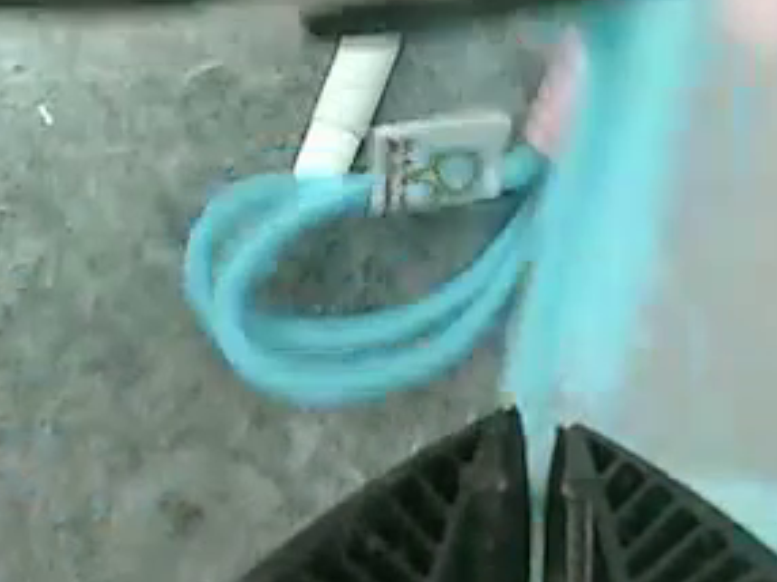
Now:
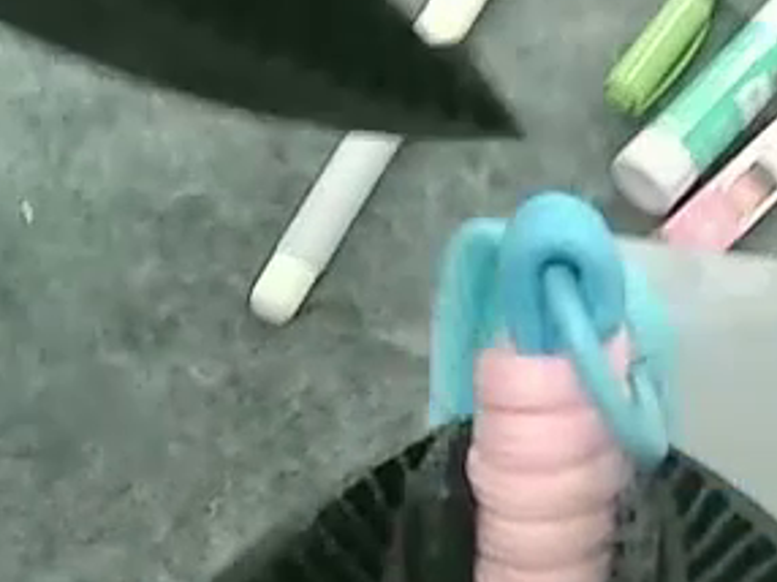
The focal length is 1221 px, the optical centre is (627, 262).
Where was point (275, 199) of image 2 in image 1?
[302, 59]
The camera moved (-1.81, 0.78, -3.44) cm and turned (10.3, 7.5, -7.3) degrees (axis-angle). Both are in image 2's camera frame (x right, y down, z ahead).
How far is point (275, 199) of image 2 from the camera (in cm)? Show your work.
Same point in image 1: (302, 59)
Lens distortion: small
With the camera's turn undone = (302, 59) rotated by (-10.3, -7.5, 7.3) degrees = (147, 225)
Disparity in x = 147 − 275 = -128 px
Pixels from centre = 147 − 627 = -480 px
Depth = (focal length × move right − pixels from centre × move ahead) / disparity = (1221 × (-1.81) − (-480) × (-3.44)) / (-128) = (-2210.01 − 1651.2) / (-128) = -3861.21 / (-128) = 30.2 cm
